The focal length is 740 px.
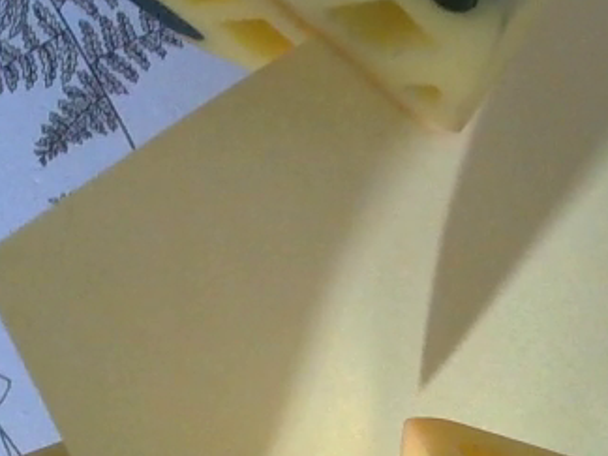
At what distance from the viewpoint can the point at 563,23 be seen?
120 millimetres

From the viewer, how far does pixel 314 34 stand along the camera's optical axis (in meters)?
0.087

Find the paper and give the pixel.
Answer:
(286,291)

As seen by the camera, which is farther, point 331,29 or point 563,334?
point 563,334

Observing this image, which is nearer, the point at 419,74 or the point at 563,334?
the point at 419,74

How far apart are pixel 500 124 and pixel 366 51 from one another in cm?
3.8

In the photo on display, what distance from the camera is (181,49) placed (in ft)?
0.438

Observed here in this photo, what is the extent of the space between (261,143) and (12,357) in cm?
5.7

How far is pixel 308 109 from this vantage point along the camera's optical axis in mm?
93

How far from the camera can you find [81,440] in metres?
0.080

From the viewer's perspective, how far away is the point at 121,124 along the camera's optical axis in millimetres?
128

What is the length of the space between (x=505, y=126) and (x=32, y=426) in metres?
0.086

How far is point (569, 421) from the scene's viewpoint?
0.113 meters

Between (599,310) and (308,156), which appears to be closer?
(308,156)

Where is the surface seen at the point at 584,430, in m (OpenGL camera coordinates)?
(0.042, -0.030, -0.114)

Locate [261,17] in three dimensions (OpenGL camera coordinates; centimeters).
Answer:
(-0.5, 2.5, -8.7)

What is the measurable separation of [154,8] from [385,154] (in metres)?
0.036

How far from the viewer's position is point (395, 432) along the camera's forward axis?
102 millimetres
